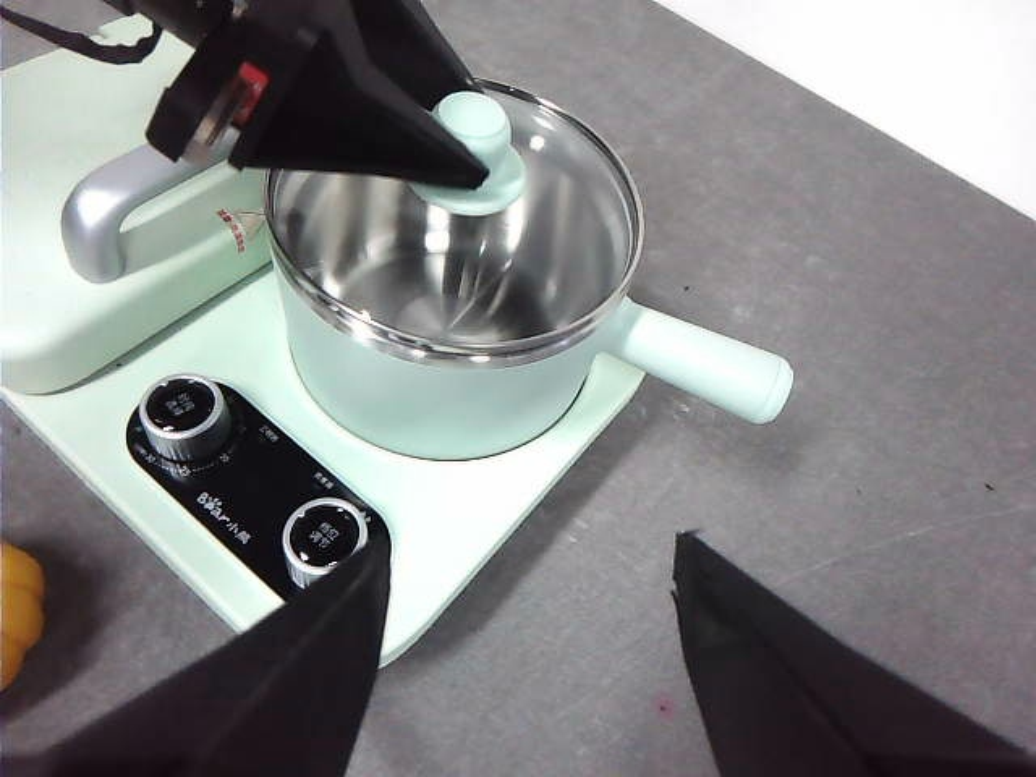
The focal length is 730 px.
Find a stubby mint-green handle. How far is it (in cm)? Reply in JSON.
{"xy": [742, 379], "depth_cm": 31.7}
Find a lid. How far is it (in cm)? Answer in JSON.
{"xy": [450, 303], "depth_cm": 33.2}
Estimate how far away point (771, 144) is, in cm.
61.1
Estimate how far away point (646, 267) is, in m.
0.508
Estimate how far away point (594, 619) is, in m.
0.368
